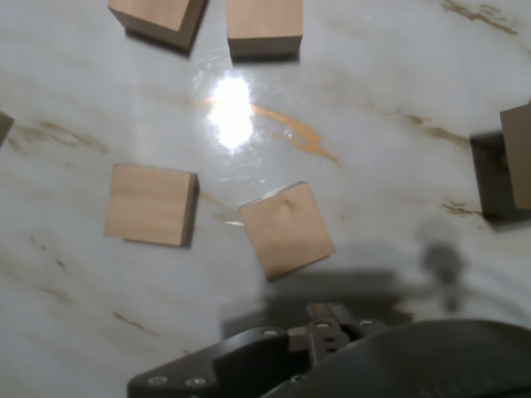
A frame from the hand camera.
**How wide do my fingers need to spread to hold the block at <283, 221>?**
48 mm

